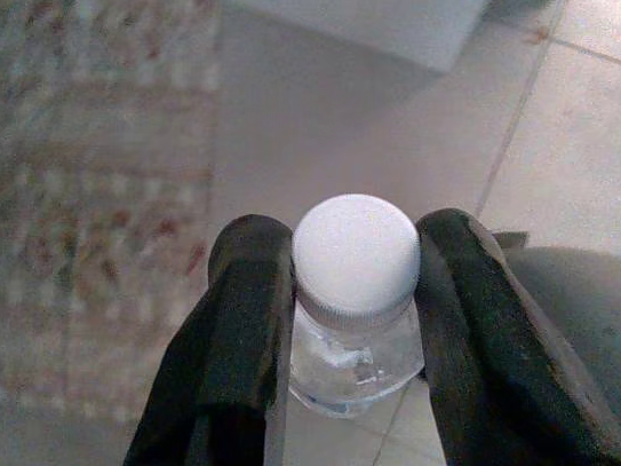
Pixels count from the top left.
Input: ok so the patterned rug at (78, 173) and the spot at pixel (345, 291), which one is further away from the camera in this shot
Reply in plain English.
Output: I think the patterned rug at (78, 173).
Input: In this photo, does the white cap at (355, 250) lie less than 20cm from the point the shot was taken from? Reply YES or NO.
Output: YES
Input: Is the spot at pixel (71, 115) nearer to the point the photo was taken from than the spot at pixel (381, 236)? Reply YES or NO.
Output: NO
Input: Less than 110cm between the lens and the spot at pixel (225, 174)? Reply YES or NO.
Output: YES
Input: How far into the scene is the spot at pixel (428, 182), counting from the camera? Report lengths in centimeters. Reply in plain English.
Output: I'd say 61.7cm.
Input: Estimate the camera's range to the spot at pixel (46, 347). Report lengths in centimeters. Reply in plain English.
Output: 72.6cm or so.
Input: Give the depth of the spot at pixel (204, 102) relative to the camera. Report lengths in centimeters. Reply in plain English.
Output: I'd say 65.5cm.
